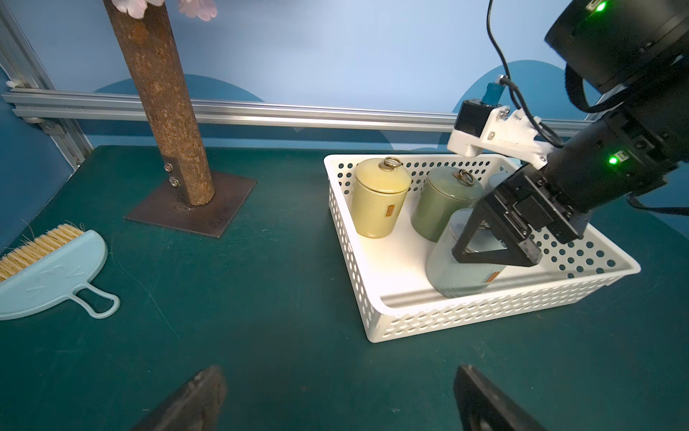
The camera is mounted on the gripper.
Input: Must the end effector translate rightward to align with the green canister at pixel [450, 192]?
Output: Yes.
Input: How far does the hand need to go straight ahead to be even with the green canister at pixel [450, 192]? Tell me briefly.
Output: It's 24.7 cm.
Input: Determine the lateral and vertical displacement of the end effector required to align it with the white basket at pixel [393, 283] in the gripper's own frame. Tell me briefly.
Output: You'd move 7.0 cm to the right and 10.9 cm down.
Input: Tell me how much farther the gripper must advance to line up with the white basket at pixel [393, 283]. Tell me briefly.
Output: Something like 19.1 cm.
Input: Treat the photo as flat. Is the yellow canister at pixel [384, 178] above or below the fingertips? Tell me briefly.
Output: The yellow canister at pixel [384, 178] appears above the fingertips in the photo.
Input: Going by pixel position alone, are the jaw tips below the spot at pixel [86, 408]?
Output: No.
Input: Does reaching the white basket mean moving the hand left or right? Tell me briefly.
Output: Confirmed: right.
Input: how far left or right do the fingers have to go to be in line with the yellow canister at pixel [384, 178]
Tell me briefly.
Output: Approximately 5.9 cm to the right.
